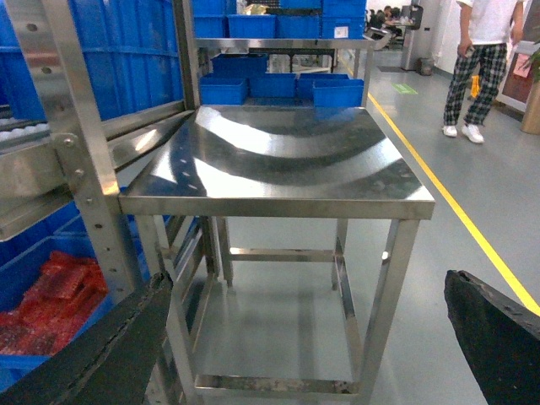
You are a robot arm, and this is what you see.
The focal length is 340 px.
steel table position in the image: (279, 160)
